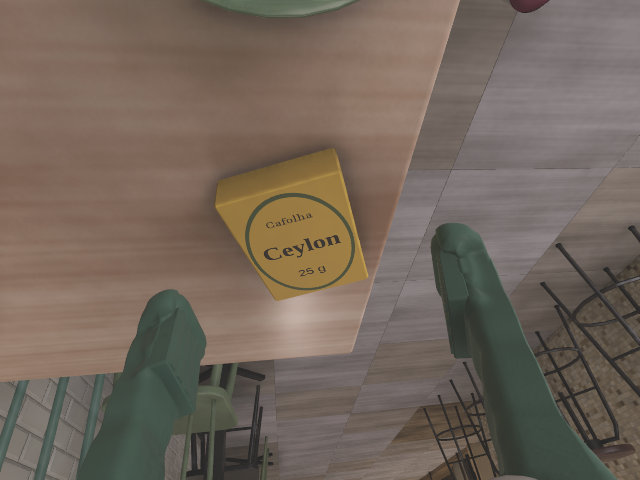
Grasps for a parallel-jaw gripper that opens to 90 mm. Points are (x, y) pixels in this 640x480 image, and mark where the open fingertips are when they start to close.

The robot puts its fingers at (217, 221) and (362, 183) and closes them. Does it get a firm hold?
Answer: Yes

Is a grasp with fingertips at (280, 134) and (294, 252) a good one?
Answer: No

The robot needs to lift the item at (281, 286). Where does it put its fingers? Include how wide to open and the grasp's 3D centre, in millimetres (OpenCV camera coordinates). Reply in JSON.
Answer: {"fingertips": [[230, 246], [372, 207]], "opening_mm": 83, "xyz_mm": [-11, -7, 196]}

